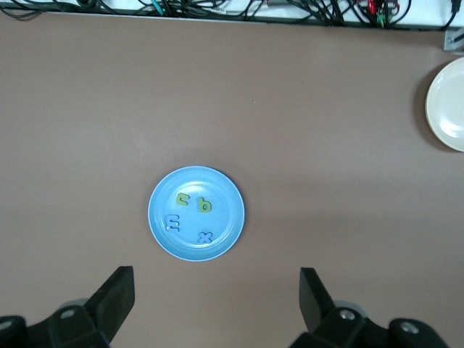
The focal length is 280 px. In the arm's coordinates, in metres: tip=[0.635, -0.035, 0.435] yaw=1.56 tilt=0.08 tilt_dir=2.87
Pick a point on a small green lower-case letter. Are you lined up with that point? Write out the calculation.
Small green lower-case letter: at (204, 204)
Spot straight below the gripper: (225, 204)
Offset right in the picture ≈ -0.047 m
Offset up in the picture ≈ -0.001 m
Picture right, in the arm's axes = (cos(yaw), sin(yaw)) = (cos(1.56), sin(1.56)) = (0.011, 1.000)
Picture up, in the arm's axes = (-sin(yaw), cos(yaw)) = (-1.000, 0.011)
Move = offset right × picture right + offset up × picture up = -0.047 × (0.011, 1.000) + (-0.001) × (-1.000, 0.011) = (0.000, -0.047) m
Goal = tip + move = (0.635, -0.035) + (0.000, -0.047) = (0.635, -0.082) m
Distance to move = √(0.000² + (-0.047)²) = 0.047 m
Lined up (within 0.02 m)? 0.047 ≥ 0.02, so no
